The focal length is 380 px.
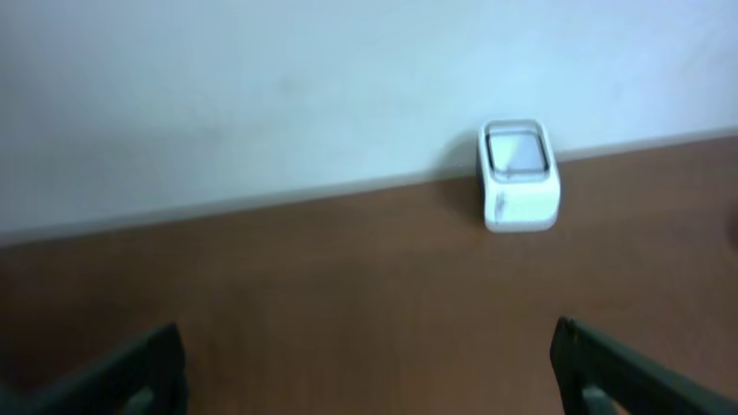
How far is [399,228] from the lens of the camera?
50.9cm

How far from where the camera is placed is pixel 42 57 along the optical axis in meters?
0.428

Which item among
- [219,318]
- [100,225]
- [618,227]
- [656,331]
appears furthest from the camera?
[100,225]

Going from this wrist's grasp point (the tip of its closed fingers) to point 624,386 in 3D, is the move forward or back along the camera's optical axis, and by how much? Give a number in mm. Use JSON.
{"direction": "back", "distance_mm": 26}

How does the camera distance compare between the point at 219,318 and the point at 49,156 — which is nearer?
the point at 219,318

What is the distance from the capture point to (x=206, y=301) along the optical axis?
0.450 meters

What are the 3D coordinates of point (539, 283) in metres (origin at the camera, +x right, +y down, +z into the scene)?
(0.190, 0.084, 0.420)

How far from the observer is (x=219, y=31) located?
430 millimetres

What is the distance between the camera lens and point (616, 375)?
7.2 centimetres

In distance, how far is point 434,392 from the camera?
342 mm

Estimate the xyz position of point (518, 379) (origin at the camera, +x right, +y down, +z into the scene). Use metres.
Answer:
(0.136, 0.158, 0.343)

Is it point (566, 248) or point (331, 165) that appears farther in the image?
point (331, 165)

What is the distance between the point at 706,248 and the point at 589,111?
232mm

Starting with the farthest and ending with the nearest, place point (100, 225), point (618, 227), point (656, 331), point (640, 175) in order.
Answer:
point (100, 225) > point (640, 175) > point (618, 227) > point (656, 331)

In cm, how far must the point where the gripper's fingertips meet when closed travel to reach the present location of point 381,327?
31.8

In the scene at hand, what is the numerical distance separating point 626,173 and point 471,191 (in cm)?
23.2

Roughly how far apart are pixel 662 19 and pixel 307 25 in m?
0.446

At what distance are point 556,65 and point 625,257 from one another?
0.261 metres

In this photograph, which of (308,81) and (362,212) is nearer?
(308,81)

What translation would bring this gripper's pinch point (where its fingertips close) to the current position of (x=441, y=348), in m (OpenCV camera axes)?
(0.071, 0.107, 0.279)

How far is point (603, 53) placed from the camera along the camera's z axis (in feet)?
1.612

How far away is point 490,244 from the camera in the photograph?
0.471 metres

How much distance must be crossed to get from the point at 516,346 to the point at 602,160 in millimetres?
366

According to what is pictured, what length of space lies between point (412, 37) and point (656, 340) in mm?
416

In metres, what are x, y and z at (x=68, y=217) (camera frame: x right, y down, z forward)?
(-0.465, 0.014, 0.570)

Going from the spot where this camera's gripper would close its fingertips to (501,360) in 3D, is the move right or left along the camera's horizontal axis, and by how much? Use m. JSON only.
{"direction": "right", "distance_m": 0.126}

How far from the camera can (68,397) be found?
0.198ft
